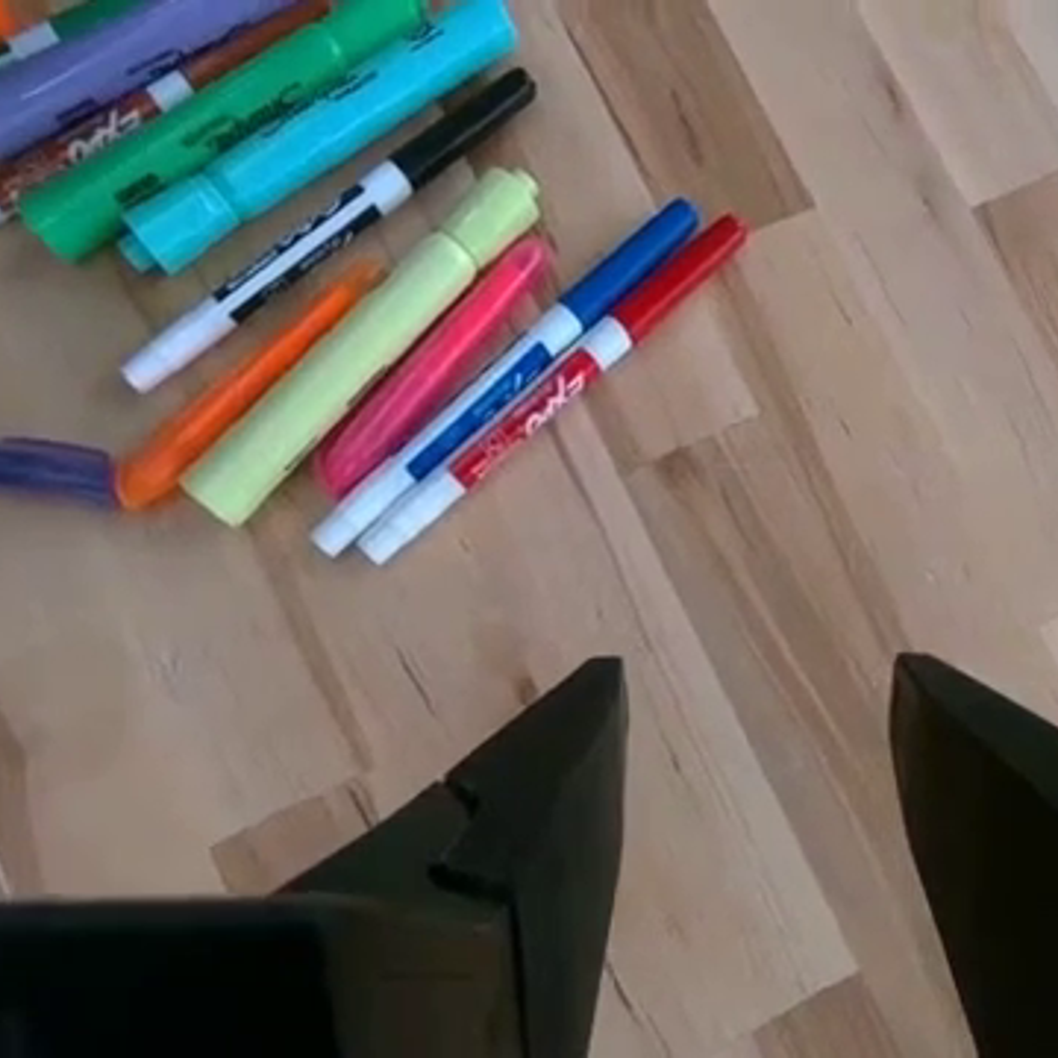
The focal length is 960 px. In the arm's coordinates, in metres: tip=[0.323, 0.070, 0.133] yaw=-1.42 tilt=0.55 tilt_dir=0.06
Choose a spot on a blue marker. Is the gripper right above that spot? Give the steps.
Blue marker: at (586, 304)
Spot straight below the gripper: (680, 706)
Error right in the picture ~ -0.027 m
Error up in the picture ~ 0.108 m
Picture right, in the arm's axes = (cos(yaw), sin(yaw)) = (cos(-1.42), sin(-1.42)) = (0.150, -0.989)
Picture up, in the arm's axes = (-sin(yaw), cos(yaw)) = (0.989, 0.150)
Move = error right * picture right + error up * picture up = -0.027 * (0.150, -0.989) + 0.108 * (0.989, 0.150) = (0.103, 0.043) m
New position = tip + move = (0.323, 0.070) + (0.103, 0.043) = (0.426, 0.113) m
Distance to move = sqrt(0.103**2 + 0.043**2) = 0.112 m
Lined up (within 0.02 m)? 0.112 >= 0.02, so no
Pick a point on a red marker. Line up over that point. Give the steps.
Red marker: at (709, 251)
Spot straight below the gripper: (680, 706)
Error right in the picture ~ 0.007 m
Error up in the picture ~ 0.127 m
Picture right, in the arm's axes = (cos(yaw), sin(yaw)) = (cos(-1.42), sin(-1.42)) = (0.150, -0.989)
Picture up, in the arm's axes = (-sin(yaw), cos(yaw)) = (0.989, 0.150)
Move = error right * picture right + error up * picture up = 0.007 * (0.150, -0.989) + 0.127 * (0.989, 0.150) = (0.127, 0.012) m
New position = tip + move = (0.323, 0.070) + (0.127, 0.012) = (0.450, 0.082) m
Distance to move = sqrt(0.127**2 + 0.012**2) = 0.128 m
Lined up already (within 0.02 m)? 0.128 >= 0.02, so no
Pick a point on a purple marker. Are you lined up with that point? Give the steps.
Purple marker: at (24, 104)
Spot straight below the gripper: (680, 706)
Error right in the picture ~ -0.178 m
Error up in the picture ~ 0.156 m
Picture right, in the arm's axes = (cos(yaw), sin(yaw)) = (cos(-1.42), sin(-1.42)) = (0.150, -0.989)
Picture up, in the arm's axes = (-sin(yaw), cos(yaw)) = (0.989, 0.150)
Move = error right * picture right + error up * picture up = -0.178 * (0.150, -0.989) + 0.156 * (0.989, 0.150) = (0.128, 0.199) m
New position = tip + move = (0.323, 0.070) + (0.128, 0.199) = (0.451, 0.269) m
Distance to move = sqrt(0.128**2 + 0.199**2) = 0.237 m
Lined up (within 0.02 m)? 0.237 >= 0.02, so no
